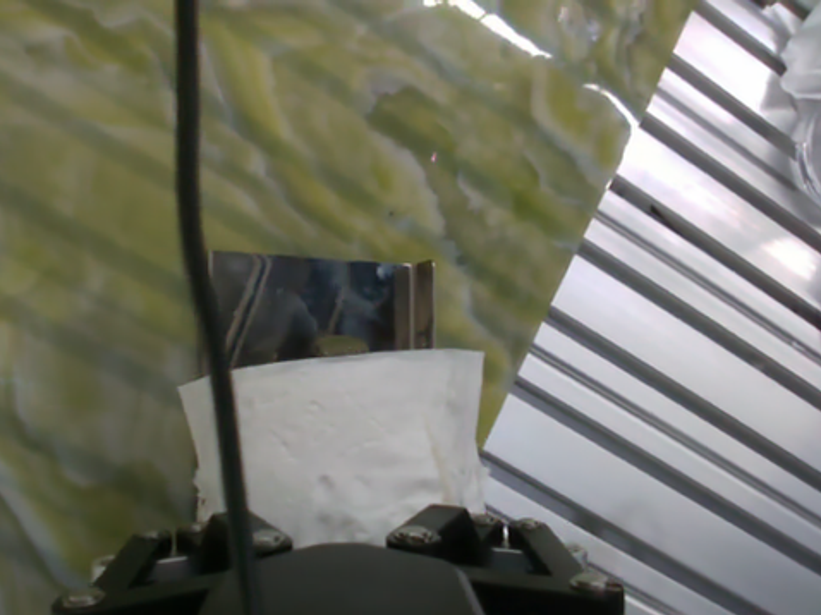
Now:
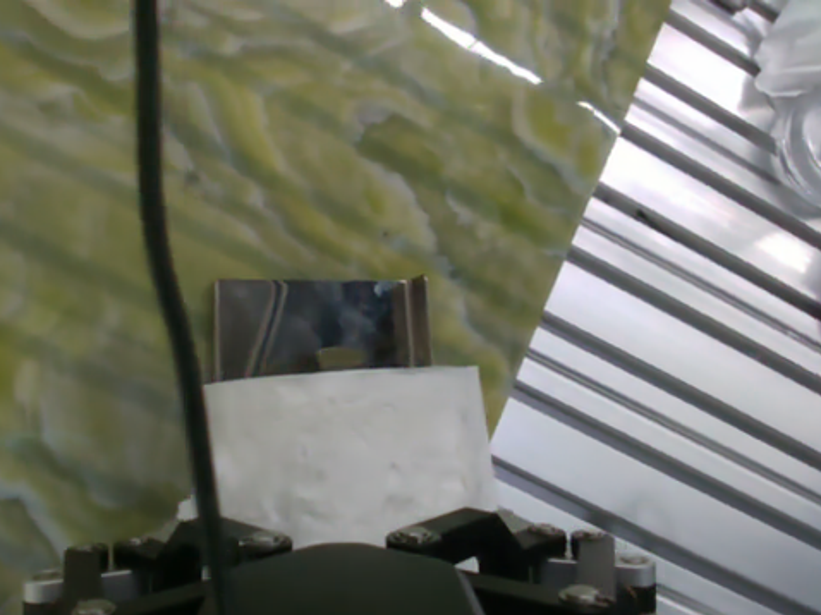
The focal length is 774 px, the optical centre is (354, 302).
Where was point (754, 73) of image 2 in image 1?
[780, 71]
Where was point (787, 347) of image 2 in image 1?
[790, 359]
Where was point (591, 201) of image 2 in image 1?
[606, 194]
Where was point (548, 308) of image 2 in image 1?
[555, 303]
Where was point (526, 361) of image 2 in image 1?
[529, 357]
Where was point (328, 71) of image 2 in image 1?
[342, 34]
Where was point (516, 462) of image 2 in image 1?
[512, 462]
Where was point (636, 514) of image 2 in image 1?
[627, 520]
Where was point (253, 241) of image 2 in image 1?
[251, 210]
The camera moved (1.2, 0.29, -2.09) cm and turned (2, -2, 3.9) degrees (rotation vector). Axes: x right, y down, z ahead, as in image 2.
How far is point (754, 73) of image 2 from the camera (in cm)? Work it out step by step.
Same point in image 1: (780, 71)
Lens distortion: small
With the camera's turn undone = (780, 71) rotated by (-2, 2, -3.9) degrees = (795, 66)
Disparity in x = 795 - 754 = 41 px
Pixels from centre = 795 - 354 = 441 px
Depth = (focal length * move right - pixels from centre * move ahead) / disparity = (774 * 1.2 - 441 * (-2.09)) / 41 = (928.8 - (-921.69)) / 41 = 1850.49 / 41 = 45.1 cm
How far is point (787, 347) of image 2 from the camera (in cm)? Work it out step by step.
Same point in image 1: (790, 359)
Lens distortion: small
With the camera's turn undone = (790, 359) rotated by (-2, 2, -3.9) degrees = (831, 356)
Disparity in x = 831 - 787 = 44 px
Pixels from centre = 831 - 354 = 477 px
Depth = (focal length * move right - pixels from centre * move ahead) / disparity = (774 * 1.2 - 477 * (-2.09)) / 44 = (928.8 - (-996.93)) / 44 = 1925.73 / 44 = 43.8 cm
